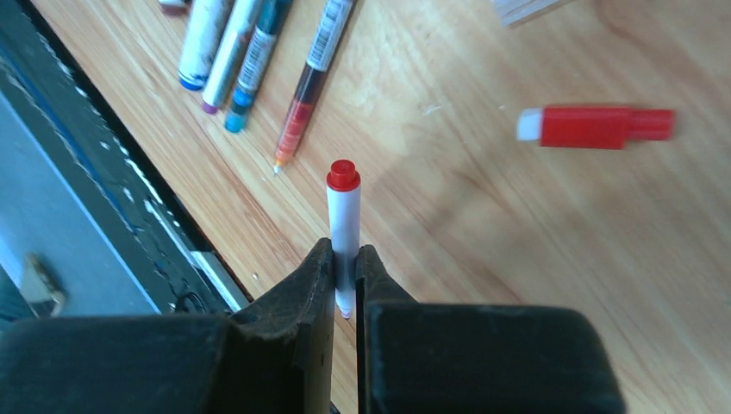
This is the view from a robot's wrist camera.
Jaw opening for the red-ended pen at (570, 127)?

Approximately 12 mm.

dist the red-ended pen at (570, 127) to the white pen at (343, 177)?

That's roughly 72 mm.

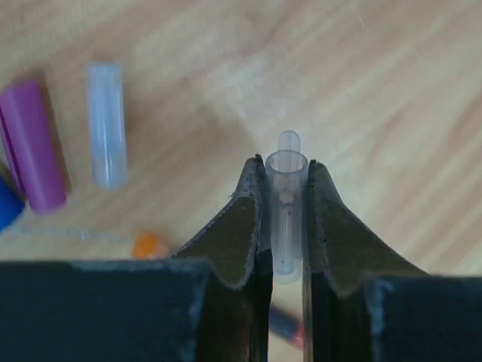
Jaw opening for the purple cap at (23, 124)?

Approximately 15 mm.

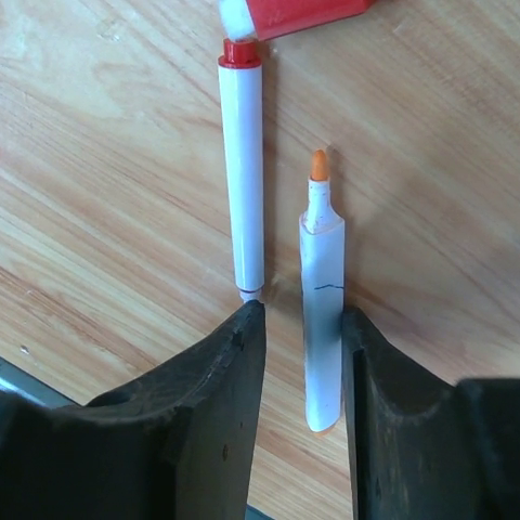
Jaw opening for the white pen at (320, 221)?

Approximately 12 mm.

